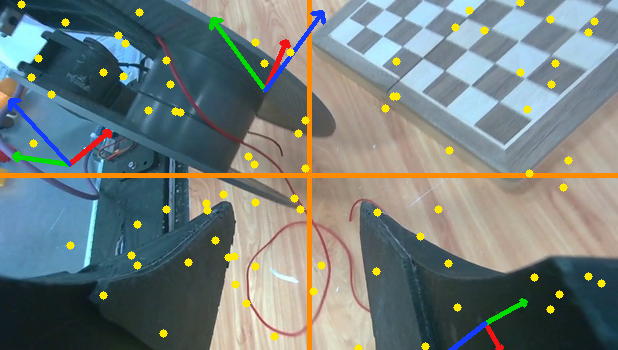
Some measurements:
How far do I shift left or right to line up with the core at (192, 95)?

left 7 centimeters

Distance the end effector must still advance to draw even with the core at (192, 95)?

8 centimeters

